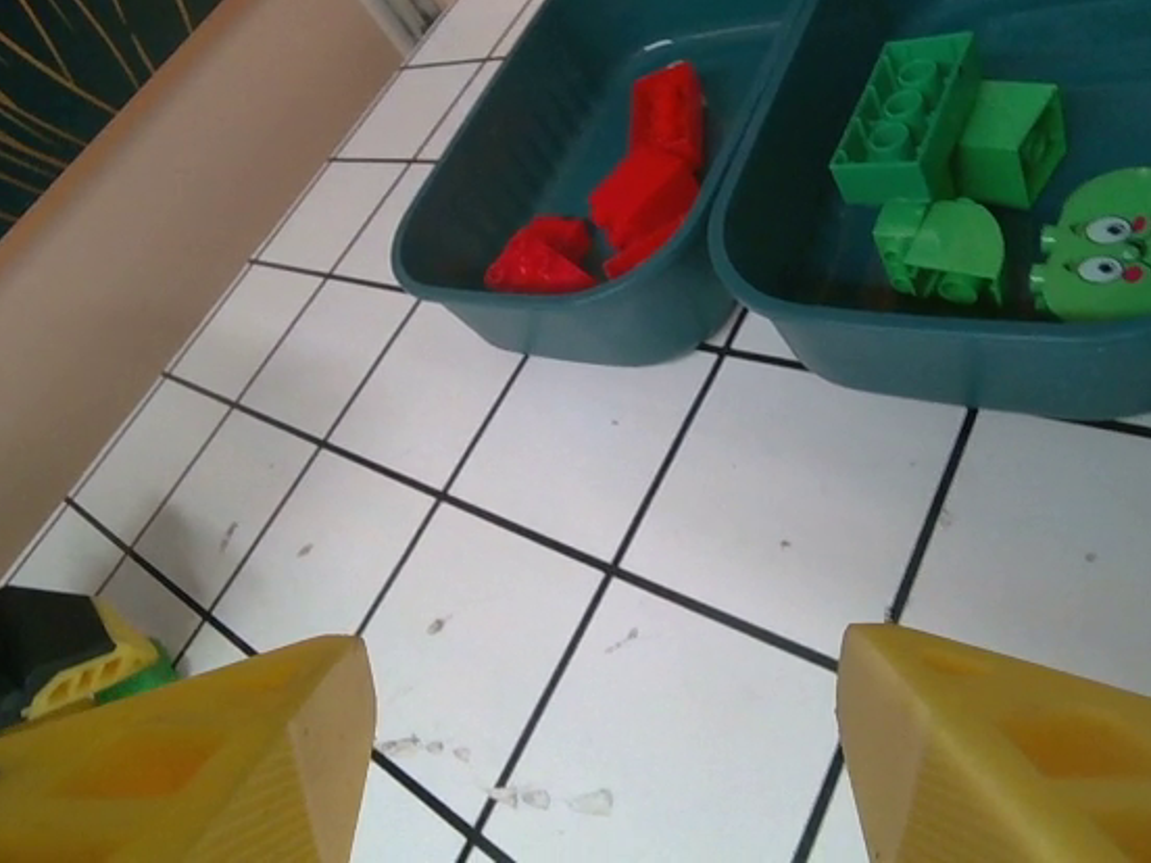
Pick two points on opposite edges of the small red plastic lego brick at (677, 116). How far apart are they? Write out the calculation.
Actual size ~ 3.7 cm
Endpoints: (632, 116), (703, 116)
Size in pixels = 703 - 632 = 71 px
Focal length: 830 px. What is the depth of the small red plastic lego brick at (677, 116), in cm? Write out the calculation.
Depth = focal length * actual size / size in pixels = 830 * 3.7 / 71 = 43.3 cm
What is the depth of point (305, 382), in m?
0.476
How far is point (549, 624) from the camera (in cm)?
30.6
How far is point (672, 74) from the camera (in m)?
0.422
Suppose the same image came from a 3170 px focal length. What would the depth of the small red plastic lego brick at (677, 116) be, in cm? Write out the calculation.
Depth = focal length * actual size / size in pixels = 3170 * 3.7 / 71 = 165.2 cm
